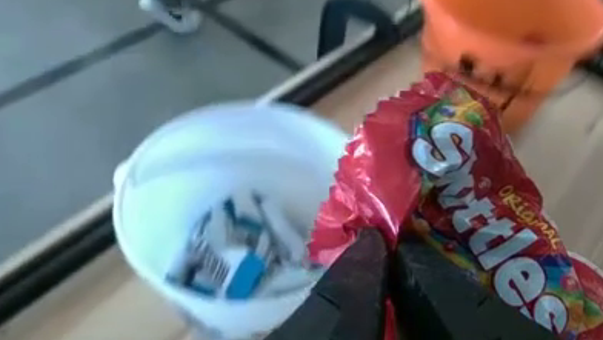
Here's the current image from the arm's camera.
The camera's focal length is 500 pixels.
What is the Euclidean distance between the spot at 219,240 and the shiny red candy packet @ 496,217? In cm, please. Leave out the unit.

25.3

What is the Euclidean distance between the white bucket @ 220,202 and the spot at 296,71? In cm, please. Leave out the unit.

159.9

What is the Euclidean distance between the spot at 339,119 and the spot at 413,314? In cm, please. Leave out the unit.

42.6

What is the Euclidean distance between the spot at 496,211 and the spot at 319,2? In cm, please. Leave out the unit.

228.4

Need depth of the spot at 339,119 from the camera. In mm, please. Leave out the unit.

499

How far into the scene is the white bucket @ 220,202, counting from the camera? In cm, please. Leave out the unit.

36.9

